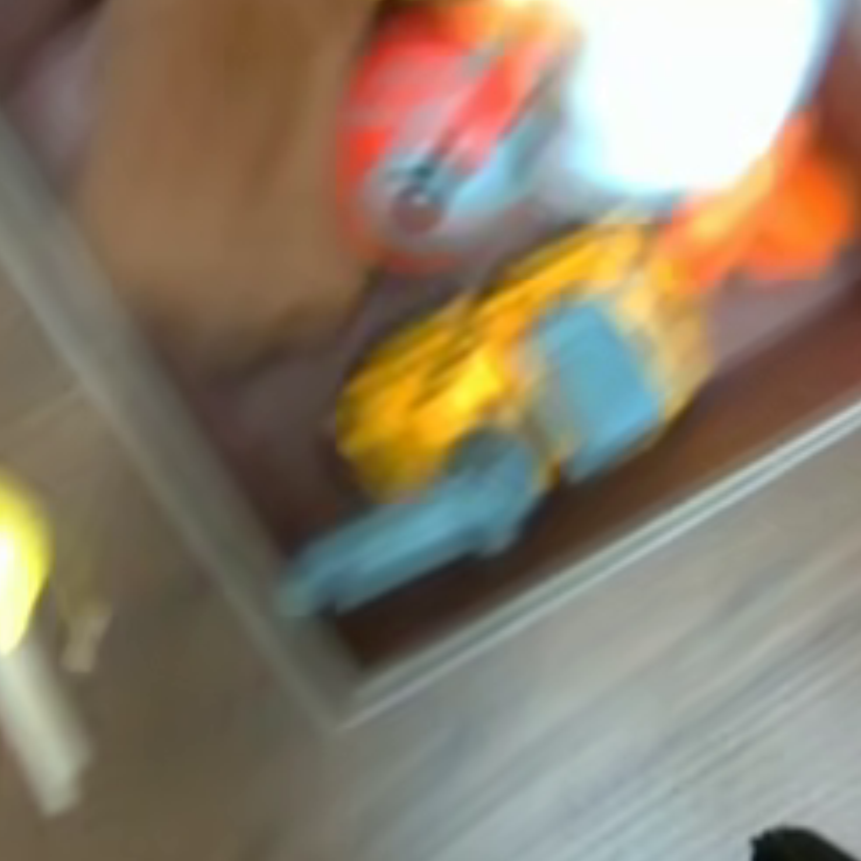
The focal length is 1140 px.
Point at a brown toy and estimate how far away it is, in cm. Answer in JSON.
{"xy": [239, 8], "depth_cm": 25.5}
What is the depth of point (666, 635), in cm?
36.8
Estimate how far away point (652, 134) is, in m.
0.276
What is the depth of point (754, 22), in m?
0.263
